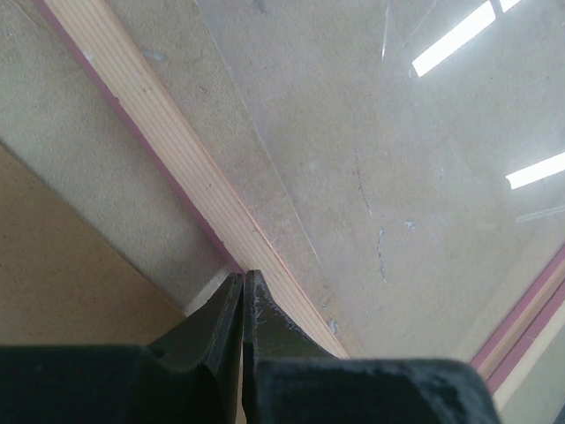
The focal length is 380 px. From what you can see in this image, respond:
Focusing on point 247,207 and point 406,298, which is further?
point 406,298

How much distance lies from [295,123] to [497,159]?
0.148 meters

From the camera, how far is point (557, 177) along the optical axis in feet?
0.912

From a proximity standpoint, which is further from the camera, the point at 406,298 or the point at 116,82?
the point at 406,298

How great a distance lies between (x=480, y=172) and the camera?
23.9cm

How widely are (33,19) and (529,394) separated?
374mm

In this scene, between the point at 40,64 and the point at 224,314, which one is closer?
the point at 224,314

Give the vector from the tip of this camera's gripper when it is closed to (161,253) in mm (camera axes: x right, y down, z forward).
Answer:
(-34, -10, 4)

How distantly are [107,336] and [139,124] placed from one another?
0.081 m

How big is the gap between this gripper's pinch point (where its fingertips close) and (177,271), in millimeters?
30

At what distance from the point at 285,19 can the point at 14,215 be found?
13.4cm

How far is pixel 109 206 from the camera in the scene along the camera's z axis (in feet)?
0.462

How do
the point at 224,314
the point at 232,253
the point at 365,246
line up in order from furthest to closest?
1. the point at 365,246
2. the point at 232,253
3. the point at 224,314

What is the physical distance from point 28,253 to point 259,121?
103 mm

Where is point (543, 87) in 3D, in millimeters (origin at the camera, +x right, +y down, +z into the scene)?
(174, -83, 260)

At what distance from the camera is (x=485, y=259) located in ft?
0.814

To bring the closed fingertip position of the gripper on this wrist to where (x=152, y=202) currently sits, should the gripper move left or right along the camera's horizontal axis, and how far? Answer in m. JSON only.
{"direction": "left", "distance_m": 0.037}

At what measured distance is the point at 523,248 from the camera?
0.875ft

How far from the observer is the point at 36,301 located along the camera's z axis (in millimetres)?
130

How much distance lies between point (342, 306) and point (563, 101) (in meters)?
0.221

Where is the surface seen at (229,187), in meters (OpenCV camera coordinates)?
(-0.020, -0.009, 0.142)

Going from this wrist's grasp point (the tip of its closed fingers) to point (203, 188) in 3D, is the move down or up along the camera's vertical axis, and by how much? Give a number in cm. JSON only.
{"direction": "up", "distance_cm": 3.5}

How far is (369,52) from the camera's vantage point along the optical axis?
0.192 meters

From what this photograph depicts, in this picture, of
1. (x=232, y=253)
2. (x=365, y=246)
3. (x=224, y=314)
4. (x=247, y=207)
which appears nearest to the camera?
(x=224, y=314)

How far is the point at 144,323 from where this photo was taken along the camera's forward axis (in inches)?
5.86

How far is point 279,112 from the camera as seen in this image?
17.1 cm

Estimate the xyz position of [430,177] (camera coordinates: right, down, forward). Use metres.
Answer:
(0.083, -0.020, 0.219)
